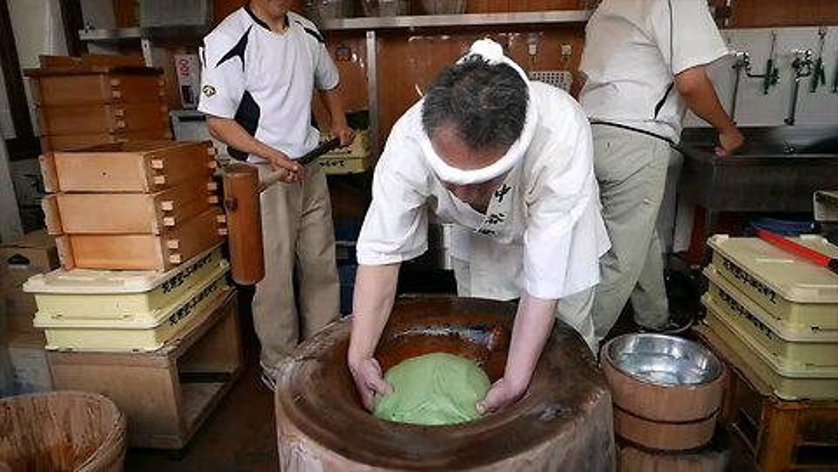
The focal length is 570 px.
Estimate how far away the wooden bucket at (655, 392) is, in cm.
126.4
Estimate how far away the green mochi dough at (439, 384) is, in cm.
120.8
